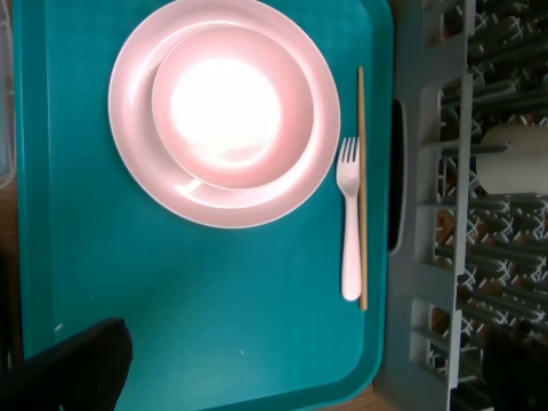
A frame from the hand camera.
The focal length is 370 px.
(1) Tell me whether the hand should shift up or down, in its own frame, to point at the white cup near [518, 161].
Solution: down
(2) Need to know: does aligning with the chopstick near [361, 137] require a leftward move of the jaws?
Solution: No
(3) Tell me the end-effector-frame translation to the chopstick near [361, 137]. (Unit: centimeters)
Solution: right by 5, then down by 3, then forward by 29
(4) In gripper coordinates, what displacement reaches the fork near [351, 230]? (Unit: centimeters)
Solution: right by 4, then down by 11, then forward by 24
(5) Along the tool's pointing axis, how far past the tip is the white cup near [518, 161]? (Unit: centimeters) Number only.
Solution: 26
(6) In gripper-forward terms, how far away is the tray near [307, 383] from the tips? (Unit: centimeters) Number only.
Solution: 18
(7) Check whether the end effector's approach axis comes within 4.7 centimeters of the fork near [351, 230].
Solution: No
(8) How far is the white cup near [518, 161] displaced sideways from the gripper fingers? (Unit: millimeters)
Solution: right by 197
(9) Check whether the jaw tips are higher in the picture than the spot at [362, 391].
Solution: Yes
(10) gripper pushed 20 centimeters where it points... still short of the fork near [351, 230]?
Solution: Yes
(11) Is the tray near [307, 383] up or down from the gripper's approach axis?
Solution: down
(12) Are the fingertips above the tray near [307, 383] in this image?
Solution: Yes
